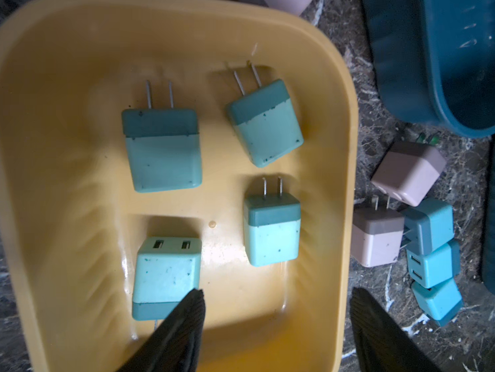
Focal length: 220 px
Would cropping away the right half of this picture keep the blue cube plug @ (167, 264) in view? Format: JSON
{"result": "yes"}
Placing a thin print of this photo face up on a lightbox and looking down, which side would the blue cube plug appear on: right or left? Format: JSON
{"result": "left"}
